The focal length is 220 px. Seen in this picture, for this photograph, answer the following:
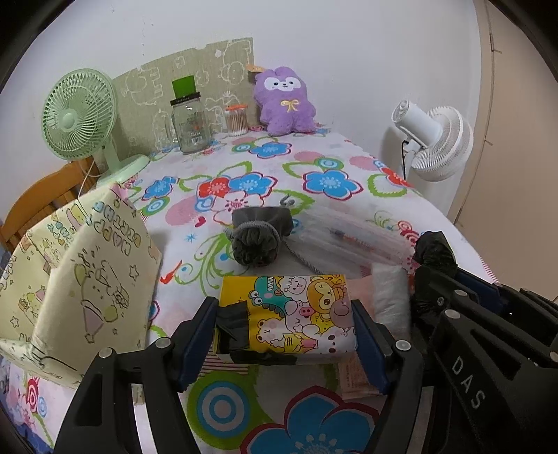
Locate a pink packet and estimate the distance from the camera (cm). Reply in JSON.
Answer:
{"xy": [359, 286], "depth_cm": 15.1}

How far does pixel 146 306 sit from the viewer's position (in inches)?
5.99

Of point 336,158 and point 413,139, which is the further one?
point 413,139

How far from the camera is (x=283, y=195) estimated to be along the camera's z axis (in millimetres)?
265

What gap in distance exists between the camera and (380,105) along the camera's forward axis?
1.884 feet

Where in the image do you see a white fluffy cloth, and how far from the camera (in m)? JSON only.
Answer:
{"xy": [389, 297], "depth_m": 0.128}

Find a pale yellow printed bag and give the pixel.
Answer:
(77, 279)

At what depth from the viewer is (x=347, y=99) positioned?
55.1 cm

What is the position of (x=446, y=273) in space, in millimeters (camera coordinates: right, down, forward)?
(109, 19, 109)

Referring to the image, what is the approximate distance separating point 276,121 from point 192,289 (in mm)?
417

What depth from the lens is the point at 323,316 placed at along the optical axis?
10.7 centimetres

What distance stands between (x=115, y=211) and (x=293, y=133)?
1.453 ft

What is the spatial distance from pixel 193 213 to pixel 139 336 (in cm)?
17.0

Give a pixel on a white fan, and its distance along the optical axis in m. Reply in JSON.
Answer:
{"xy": [434, 143], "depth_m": 0.488}

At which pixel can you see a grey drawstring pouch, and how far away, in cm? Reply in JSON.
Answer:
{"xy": [256, 235], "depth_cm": 16.6}

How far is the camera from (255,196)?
271 mm

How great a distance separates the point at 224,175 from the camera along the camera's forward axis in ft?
1.076

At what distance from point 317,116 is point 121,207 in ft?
2.049

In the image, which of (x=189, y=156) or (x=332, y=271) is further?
(x=189, y=156)

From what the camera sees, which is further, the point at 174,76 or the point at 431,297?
the point at 174,76

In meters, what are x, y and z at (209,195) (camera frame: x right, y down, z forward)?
(-0.101, -0.069, 0.285)

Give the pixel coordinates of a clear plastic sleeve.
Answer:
(349, 237)

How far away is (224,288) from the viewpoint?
12.1 cm
